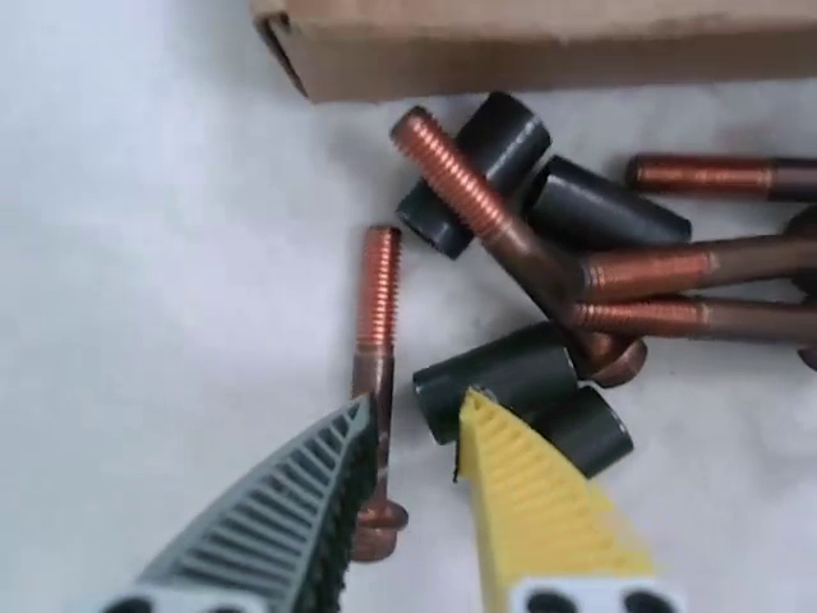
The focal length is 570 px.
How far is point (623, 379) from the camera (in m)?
0.14
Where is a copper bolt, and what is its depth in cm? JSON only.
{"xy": [670, 318], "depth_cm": 13.3}
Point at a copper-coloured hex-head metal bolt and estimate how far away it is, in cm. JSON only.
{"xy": [381, 516], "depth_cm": 14.2}
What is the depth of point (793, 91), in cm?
15.4
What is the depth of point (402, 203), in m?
0.14
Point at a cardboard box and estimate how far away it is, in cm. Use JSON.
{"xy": [345, 50], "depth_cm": 12.5}
